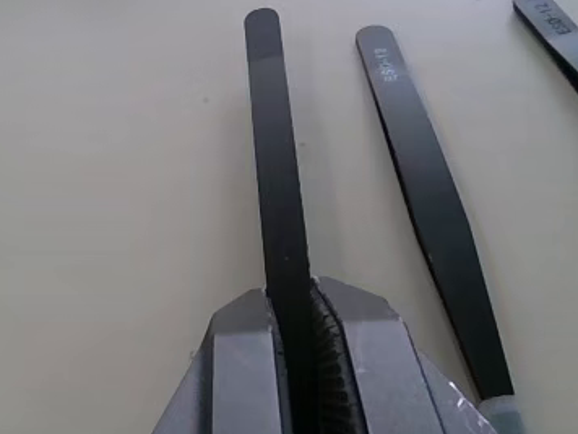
Check: the tweezers near <276, 155> nearer than 7.6 in to camera? True or false? true
Out of point <473, 210> and point <543, 52>, which is closer in? Tell me briefly. Point <473, 210>, by the look of it.
Camera distance of point <573, 373> in inches? No need to be exact. Tell me briefly. Estimated at 4 in.
